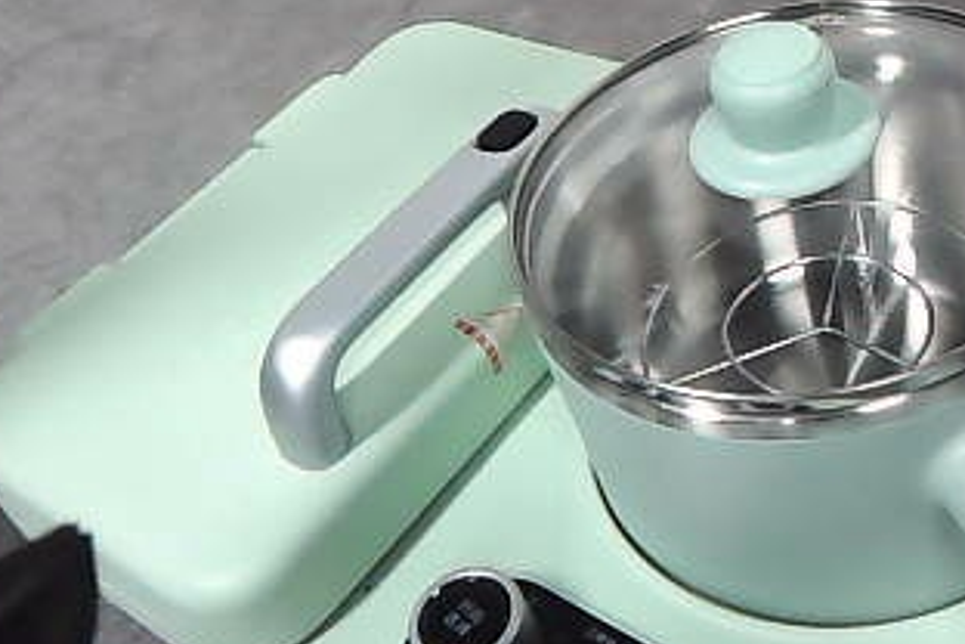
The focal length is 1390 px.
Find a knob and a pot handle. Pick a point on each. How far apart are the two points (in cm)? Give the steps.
Knob: pixel (474, 636), depth ≈ 37.4 cm
Pot handle: pixel (310, 342), depth ≈ 40.2 cm
Gap in the image plane ≈ 9.1 cm
Depth gap = 40.2 − 37.4 = 2.8 cm
Straight-line distance = √(gap in the image plane² + depth gap²) = √(9.1² + 2.8²) = 9.5 cm
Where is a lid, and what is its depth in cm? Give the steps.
Pixel: (799, 140)
Opposite edges: (772, 10), (858, 413)
Span in pixels = √((858 − 772)² + (413 − 10)²) = 412 px
True span ≈ 10.3 cm
Depth = focal length × true span / span in pixels = 1390 × 10.3 / 412 = 34.8 cm
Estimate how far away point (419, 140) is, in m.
0.517
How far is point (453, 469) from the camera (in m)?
0.434
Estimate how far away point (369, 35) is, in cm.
76.6
